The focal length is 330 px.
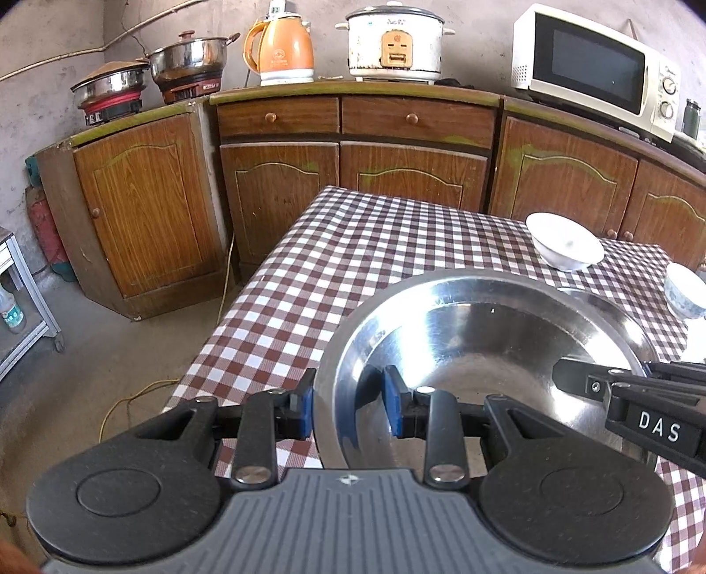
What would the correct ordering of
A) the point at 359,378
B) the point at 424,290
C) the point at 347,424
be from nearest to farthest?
the point at 347,424 < the point at 359,378 < the point at 424,290

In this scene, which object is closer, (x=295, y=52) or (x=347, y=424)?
(x=347, y=424)

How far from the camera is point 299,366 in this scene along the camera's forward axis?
33.3 cm

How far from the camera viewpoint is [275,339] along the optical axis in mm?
357

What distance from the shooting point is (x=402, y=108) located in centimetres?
66.5

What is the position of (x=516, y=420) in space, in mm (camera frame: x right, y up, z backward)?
(49, -36, -85)

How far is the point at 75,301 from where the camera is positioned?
1095 millimetres

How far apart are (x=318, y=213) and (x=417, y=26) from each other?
586 millimetres

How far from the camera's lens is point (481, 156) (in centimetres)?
68.3

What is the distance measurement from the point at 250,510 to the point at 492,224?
651 millimetres

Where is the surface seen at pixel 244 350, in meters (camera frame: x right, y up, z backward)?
(-0.115, -0.054, -0.340)

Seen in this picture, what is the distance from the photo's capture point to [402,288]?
0.557 ft

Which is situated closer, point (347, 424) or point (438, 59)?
point (347, 424)

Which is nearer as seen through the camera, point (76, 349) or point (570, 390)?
point (570, 390)

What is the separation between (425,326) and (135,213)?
974 mm

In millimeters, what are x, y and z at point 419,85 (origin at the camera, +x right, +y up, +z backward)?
(155, 486, -617)

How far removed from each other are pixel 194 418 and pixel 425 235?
52.1cm

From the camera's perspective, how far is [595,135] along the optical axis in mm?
532

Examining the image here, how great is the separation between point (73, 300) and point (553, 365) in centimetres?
167.1

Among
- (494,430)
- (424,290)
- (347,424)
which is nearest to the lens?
(494,430)

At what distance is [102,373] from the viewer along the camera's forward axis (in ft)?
2.748

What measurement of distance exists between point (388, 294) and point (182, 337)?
3.286 ft

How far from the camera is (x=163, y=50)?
70.3 centimetres
